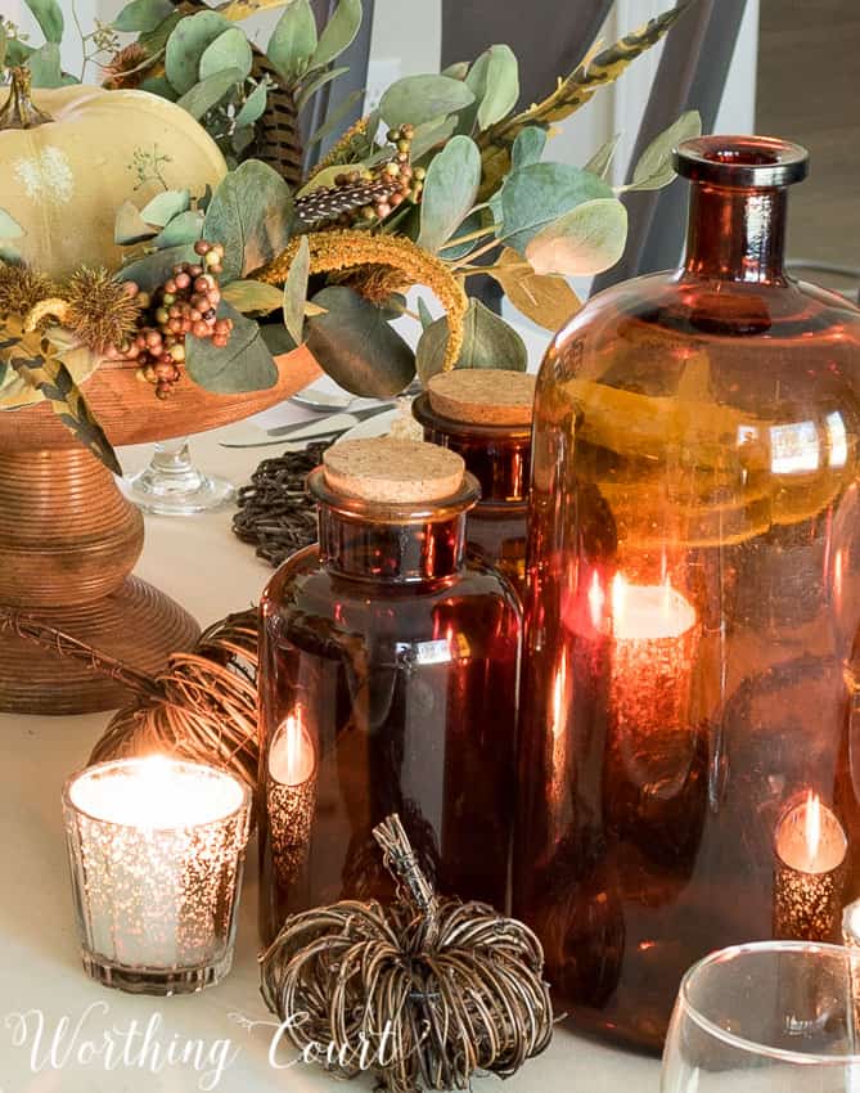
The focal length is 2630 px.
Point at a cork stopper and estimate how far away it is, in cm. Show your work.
Location: (392, 471)
Edges: (323, 466), (463, 473)
Size in the image = √((463 - 323)² + (473 - 466)²) = 140 px
True size ≈ 4.6 cm
Depth = focal length · true size / size in the image = 2630 · 4.6 / 140 = 86.4 cm
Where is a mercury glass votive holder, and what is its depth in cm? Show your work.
Location: (156, 872)
Edges: (153, 756), (161, 993)
Size in the image = √((161 - 153)² + (993 - 756)²) = 237 px
True size ≈ 8.1 cm
Depth = focal length · true size / size in the image = 2630 · 8.1 / 237 = 89.9 cm
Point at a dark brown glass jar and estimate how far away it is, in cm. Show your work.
Location: (387, 687)
Edges: (376, 895), (399, 444)
Size in the image = √((399 - 376)² + (895 - 444)²) = 452 px
True size ≈ 15.0 cm
Depth = focal length · true size / size in the image = 2630 · 15.0 / 452 = 87.3 cm
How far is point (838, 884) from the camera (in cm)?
86.1
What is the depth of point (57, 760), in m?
1.082
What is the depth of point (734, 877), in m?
0.851
